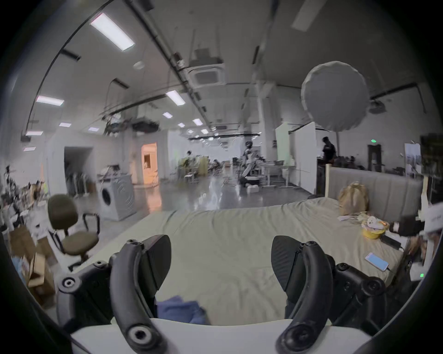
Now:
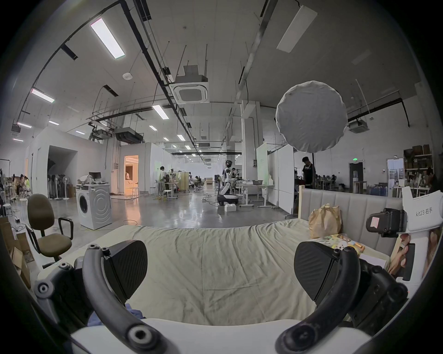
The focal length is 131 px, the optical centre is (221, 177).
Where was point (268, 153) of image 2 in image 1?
[289, 132]
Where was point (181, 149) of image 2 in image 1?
[198, 134]
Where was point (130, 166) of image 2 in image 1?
[148, 155]
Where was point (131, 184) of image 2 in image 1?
[150, 172]
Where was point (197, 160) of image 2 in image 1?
[214, 143]
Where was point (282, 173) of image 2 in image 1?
[303, 153]
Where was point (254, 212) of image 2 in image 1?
[276, 192]
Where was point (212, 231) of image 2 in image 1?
[246, 211]
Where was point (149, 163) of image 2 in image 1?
[167, 150]
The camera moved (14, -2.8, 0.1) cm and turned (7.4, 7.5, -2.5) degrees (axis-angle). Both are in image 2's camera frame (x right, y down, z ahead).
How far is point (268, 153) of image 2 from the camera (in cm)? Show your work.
Match in image 1: (289, 132)
Lens distortion: too large to triangulate
Depth by eye ≈ 451.9 cm
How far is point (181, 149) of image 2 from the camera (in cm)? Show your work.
Match in image 1: (198, 134)
Lens distortion: small
With the camera's turn undone = (198, 134) rotated by (-7.4, -7.5, 2.5) degrees = (182, 150)
Shift in x = 182 - 181 = 1 px, too small to triangulate
Depth by eye ≈ 775.1 cm
